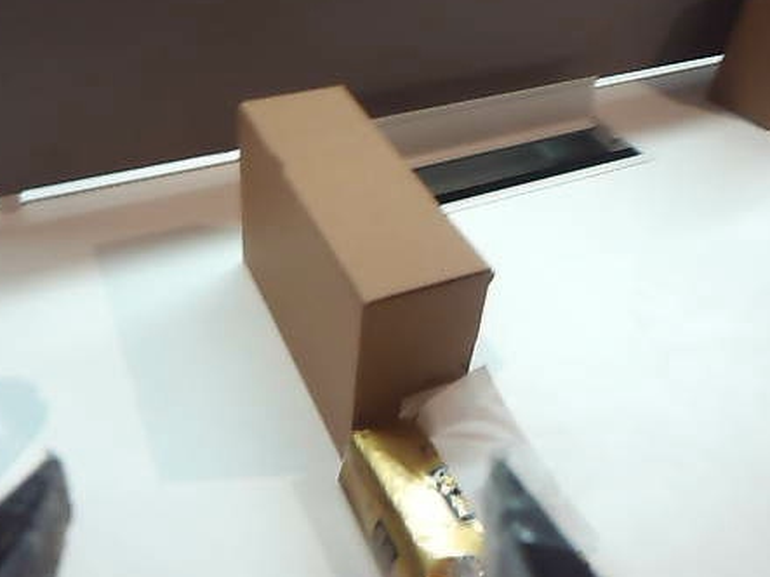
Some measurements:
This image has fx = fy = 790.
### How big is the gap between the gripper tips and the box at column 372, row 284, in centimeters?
About 38.1 centimeters.

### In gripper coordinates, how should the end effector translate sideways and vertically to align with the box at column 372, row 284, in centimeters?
Right: 2.0 centimeters / down: 20.9 centimeters.

